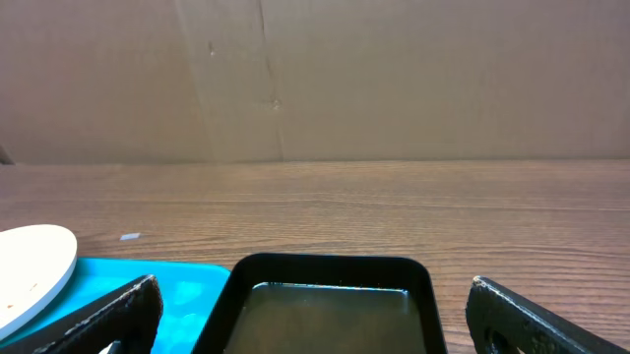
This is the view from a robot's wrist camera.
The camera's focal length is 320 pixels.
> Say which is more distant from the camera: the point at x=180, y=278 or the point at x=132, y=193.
Looking at the point at x=180, y=278 and the point at x=132, y=193, the one further back is the point at x=132, y=193.
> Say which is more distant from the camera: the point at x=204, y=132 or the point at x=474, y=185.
Looking at the point at x=204, y=132 and the point at x=474, y=185, the one further back is the point at x=204, y=132.
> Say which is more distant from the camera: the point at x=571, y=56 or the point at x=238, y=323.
Looking at the point at x=571, y=56 and the point at x=238, y=323, the one further back is the point at x=571, y=56.
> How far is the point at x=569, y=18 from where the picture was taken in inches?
The z-distance from the camera to the point at x=569, y=18 is 18.7 in.
